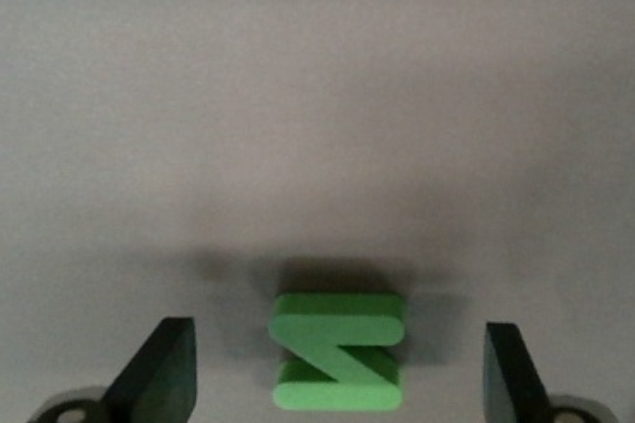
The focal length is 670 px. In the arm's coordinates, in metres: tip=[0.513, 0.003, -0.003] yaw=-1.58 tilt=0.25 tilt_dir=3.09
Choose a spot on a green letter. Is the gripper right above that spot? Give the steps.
Green letter: pixel (339, 349)
Spot straight below the gripper: (338, 367)
Offset right in the picture ~ 0.001 m
Offset up in the picture ~ 0.007 m
Picture right, in the arm's axes = (cos(yaw), sin(yaw)) = (cos(-1.58), sin(-1.58)) = (-0.009, -1.000)
Picture up, in the arm's axes = (-sin(yaw), cos(yaw)) = (1.000, -0.009)
Move = offset right * picture right + offset up * picture up = 0.001 * (-0.009, -1.000) + 0.007 * (1.000, -0.009) = (0.007, -0.001) m
New position = tip + move = (0.513, 0.003) + (0.007, -0.001) = (0.520, 0.002) m
Distance to move = sqrt(0.007**2 + (-0.001)**2) = 0.007 m
Lined up (within 0.02 m)? 0.007 < 0.02, so yes
